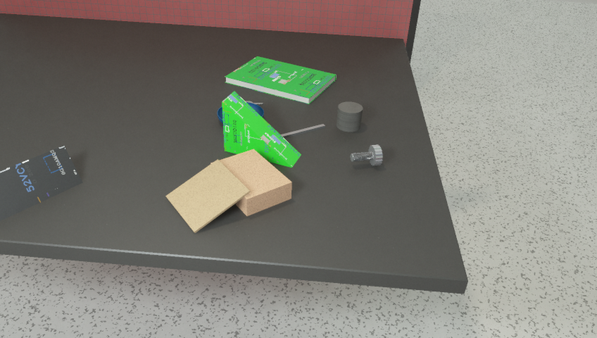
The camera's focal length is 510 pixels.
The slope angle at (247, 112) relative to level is 37°.
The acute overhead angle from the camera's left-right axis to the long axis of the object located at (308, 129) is 30°.
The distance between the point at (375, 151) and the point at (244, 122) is 24.2 cm.
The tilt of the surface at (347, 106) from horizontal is 0°.
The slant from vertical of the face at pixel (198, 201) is 69°.
